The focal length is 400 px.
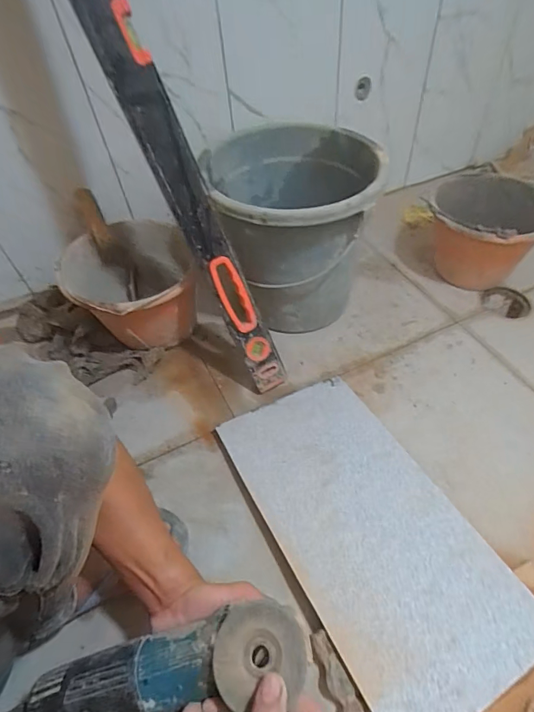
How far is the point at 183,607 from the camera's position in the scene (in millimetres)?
380

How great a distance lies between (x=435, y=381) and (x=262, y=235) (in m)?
0.394

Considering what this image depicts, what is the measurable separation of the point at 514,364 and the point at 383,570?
47.5 cm

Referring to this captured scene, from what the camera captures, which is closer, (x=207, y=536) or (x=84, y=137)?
(x=207, y=536)

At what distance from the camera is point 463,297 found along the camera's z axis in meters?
0.877

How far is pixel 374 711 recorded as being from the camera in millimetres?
381

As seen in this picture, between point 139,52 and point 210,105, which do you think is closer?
point 139,52

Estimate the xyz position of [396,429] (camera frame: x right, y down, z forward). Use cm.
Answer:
(21.9, 12.5, 64.6)

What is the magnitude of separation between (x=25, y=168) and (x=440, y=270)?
2.750 ft

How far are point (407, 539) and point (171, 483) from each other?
14.33 inches

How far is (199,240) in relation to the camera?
0.633 meters

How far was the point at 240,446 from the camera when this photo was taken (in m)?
0.632

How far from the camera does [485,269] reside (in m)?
0.813

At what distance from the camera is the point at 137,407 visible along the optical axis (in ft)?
2.436

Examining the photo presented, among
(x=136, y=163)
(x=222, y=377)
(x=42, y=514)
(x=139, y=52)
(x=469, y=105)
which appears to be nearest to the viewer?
(x=42, y=514)

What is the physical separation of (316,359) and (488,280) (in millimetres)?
417

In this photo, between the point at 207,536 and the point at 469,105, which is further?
the point at 469,105

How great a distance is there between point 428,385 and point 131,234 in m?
0.634

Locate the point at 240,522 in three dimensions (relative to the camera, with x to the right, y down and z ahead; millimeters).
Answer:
(-36, 242, 565)

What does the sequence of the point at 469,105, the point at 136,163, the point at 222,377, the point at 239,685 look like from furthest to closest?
the point at 469,105 → the point at 136,163 → the point at 222,377 → the point at 239,685

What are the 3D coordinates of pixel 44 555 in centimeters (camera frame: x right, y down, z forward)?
(-11.6, 10.6, 21.4)

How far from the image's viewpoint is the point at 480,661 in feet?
1.312

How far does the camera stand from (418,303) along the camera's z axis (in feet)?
2.855
